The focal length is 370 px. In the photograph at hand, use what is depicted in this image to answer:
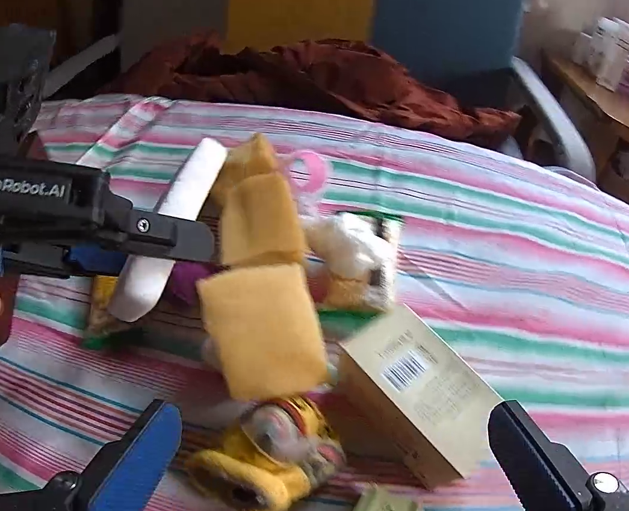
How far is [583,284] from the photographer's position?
0.984 ft

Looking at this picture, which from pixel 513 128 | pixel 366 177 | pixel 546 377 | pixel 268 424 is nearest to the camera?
pixel 268 424

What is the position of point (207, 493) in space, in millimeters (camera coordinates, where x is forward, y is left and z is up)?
(169, 62, -130)

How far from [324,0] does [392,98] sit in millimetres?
472

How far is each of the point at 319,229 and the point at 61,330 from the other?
0.716 ft

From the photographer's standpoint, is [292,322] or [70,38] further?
[70,38]

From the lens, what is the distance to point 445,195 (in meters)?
0.37

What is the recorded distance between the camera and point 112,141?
420mm

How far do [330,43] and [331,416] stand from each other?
0.60 metres

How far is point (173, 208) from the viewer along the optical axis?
20.3 centimetres

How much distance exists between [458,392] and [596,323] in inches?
8.27

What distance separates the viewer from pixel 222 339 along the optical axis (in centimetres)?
17.7

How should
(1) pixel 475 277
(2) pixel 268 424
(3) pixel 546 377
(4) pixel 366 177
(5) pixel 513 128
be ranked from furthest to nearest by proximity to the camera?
(5) pixel 513 128 → (4) pixel 366 177 → (1) pixel 475 277 → (3) pixel 546 377 → (2) pixel 268 424

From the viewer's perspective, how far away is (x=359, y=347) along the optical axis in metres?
0.20

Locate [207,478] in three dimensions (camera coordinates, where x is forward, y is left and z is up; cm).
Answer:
(16.6, 5.9, -11.7)

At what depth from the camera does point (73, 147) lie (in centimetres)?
40.9

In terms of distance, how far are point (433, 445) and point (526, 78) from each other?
0.91m

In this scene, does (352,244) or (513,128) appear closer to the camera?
(352,244)

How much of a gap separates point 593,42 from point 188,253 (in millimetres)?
1331

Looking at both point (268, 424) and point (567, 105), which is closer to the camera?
point (268, 424)

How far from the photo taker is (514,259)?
31.5 centimetres

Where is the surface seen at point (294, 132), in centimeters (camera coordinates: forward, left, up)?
(42.8, 2.5, 14.9)

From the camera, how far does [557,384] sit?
0.23 m
